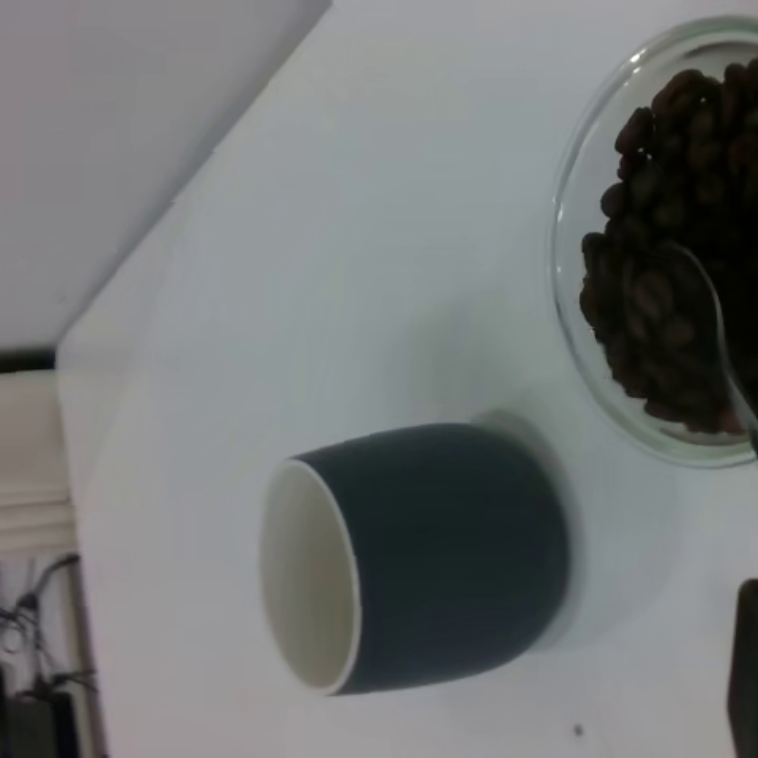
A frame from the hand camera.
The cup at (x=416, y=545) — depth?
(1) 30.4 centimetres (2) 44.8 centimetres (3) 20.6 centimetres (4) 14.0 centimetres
1
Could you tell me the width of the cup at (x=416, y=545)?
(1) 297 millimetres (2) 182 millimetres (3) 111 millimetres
3
